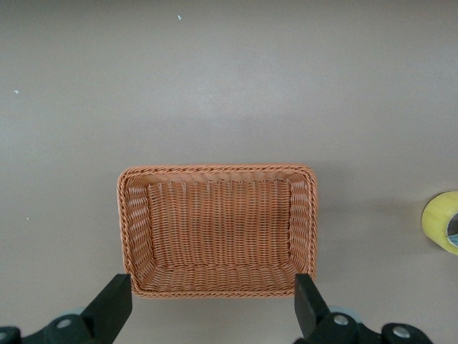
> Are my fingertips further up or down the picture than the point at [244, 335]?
up
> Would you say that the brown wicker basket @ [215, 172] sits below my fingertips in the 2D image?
no
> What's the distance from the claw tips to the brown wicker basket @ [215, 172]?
31.3 centimetres
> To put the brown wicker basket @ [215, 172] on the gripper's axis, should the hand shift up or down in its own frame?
up
